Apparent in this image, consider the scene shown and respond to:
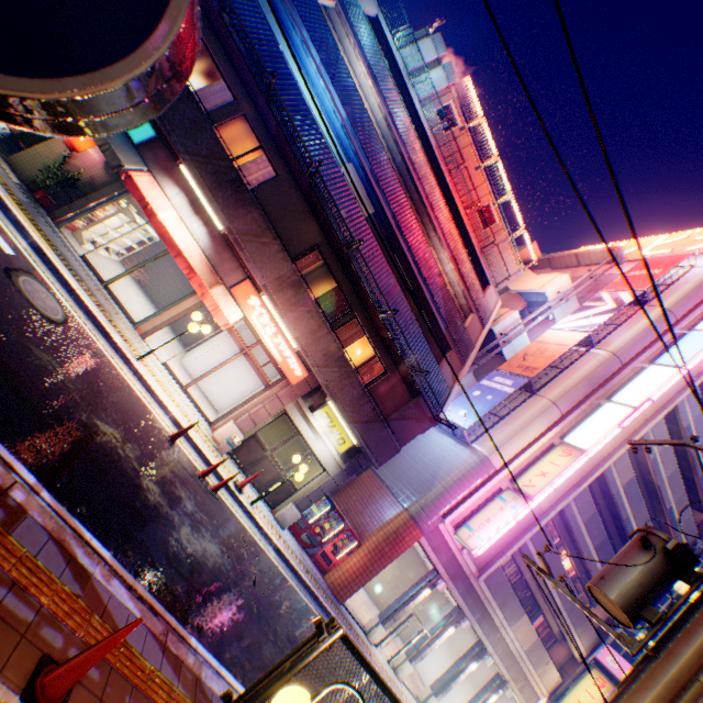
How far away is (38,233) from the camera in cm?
905

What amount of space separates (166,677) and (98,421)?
4.43 meters

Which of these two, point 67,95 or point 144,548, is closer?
point 67,95

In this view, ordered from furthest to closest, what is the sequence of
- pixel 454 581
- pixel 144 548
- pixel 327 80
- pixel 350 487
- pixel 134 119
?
pixel 350 487, pixel 454 581, pixel 327 80, pixel 144 548, pixel 134 119

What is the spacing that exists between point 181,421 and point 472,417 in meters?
13.4

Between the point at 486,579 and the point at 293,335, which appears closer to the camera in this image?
the point at 293,335

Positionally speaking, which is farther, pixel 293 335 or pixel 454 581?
pixel 454 581

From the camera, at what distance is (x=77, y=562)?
160 inches

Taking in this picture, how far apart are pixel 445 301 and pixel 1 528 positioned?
1588 centimetres

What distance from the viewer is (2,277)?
6695mm

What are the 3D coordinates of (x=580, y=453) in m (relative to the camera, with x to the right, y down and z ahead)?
(10.46, 4.64, 16.05)

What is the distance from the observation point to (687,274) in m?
21.0

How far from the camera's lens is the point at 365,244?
12891 mm

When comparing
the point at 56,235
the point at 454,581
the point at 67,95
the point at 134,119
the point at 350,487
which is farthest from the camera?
the point at 350,487

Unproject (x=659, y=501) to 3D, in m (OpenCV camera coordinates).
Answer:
(19.05, 9.27, 21.73)

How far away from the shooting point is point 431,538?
15.9 m

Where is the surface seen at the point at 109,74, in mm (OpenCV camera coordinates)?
(-407, -466, 591)

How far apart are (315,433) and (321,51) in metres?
14.4

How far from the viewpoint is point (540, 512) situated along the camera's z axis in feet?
58.8

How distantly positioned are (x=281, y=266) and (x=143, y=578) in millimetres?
8756

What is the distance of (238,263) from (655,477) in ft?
82.6

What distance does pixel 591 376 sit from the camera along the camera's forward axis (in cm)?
1803

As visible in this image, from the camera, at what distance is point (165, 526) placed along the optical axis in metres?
6.63
